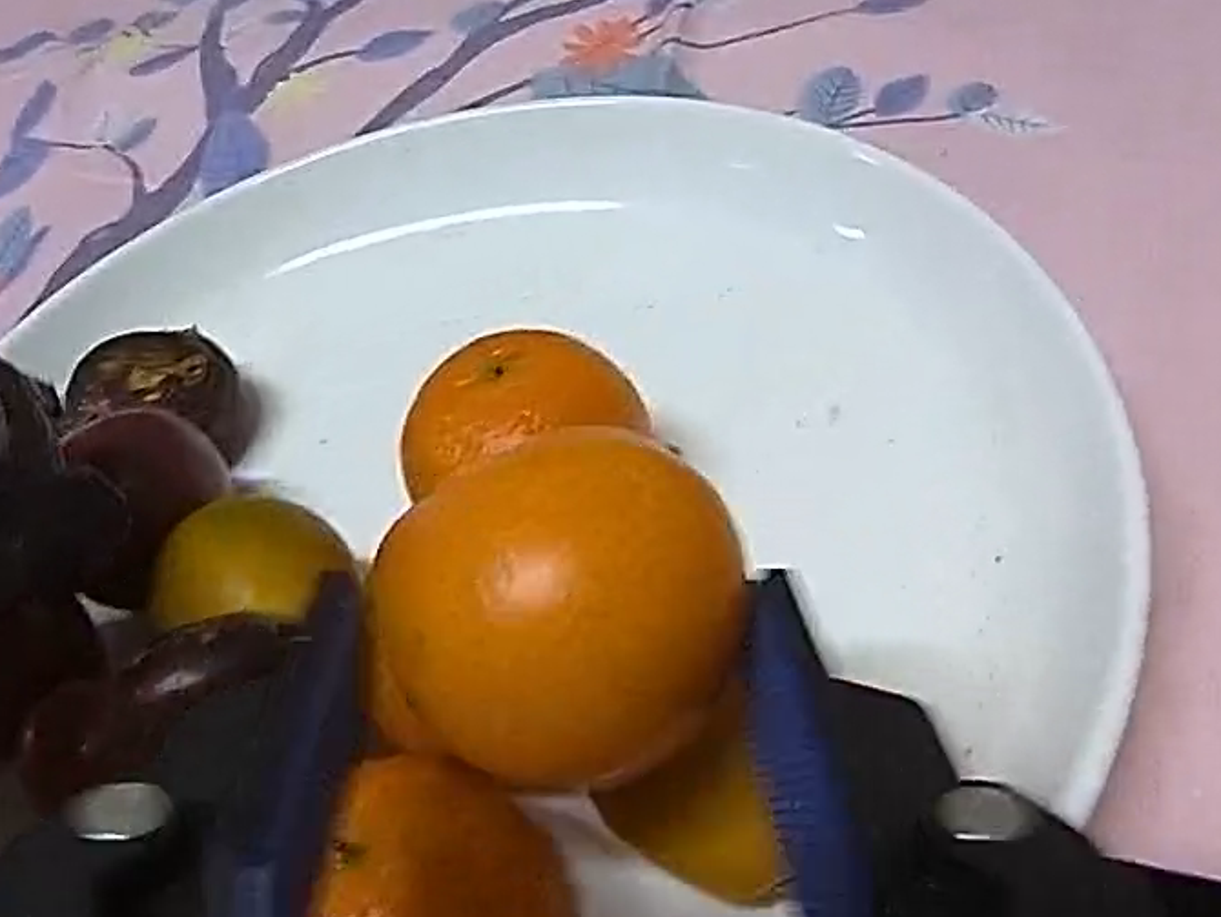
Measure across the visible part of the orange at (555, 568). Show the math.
Real size: about 3.7 cm
Opposite edges: (555, 429), (555, 793)
Size in pixels = 793 - 429 = 364 px
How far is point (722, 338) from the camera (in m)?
0.240
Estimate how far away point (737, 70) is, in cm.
32.5
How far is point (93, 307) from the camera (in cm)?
27.3
